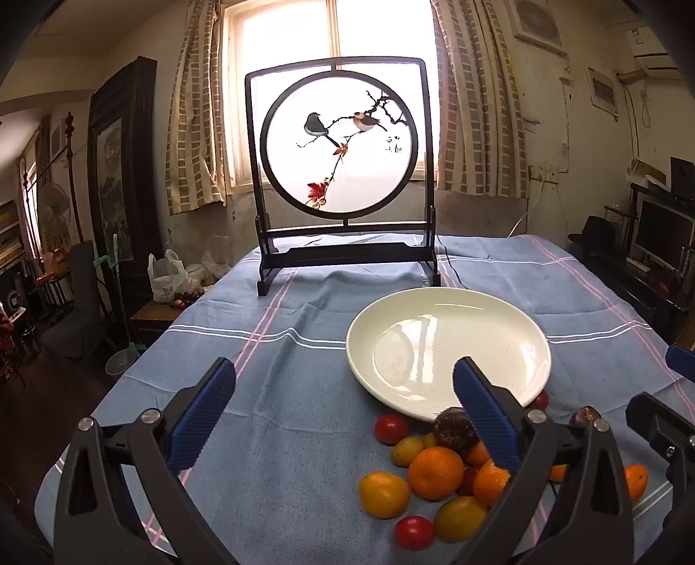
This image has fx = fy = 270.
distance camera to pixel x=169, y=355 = 32.8 centimetres
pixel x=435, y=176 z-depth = 99.0 centimetres
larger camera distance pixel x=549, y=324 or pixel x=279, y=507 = pixel x=549, y=324
